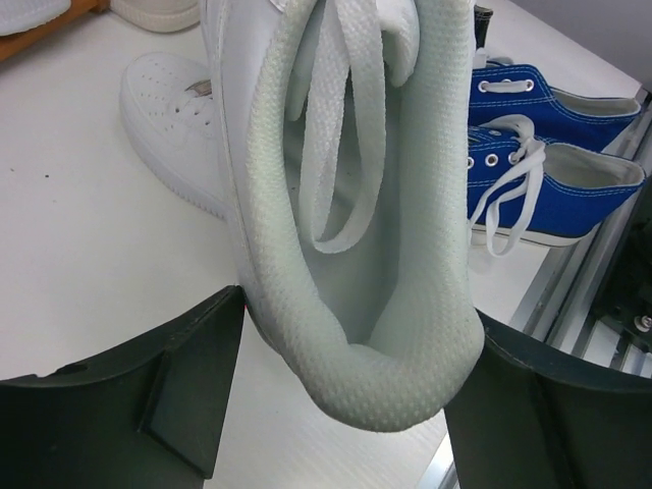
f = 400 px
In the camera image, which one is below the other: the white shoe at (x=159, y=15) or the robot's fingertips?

The robot's fingertips

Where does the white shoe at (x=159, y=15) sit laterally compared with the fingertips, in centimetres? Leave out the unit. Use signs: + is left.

16.0

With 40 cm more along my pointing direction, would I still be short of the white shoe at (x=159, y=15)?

No

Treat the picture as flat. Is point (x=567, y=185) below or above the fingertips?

Above

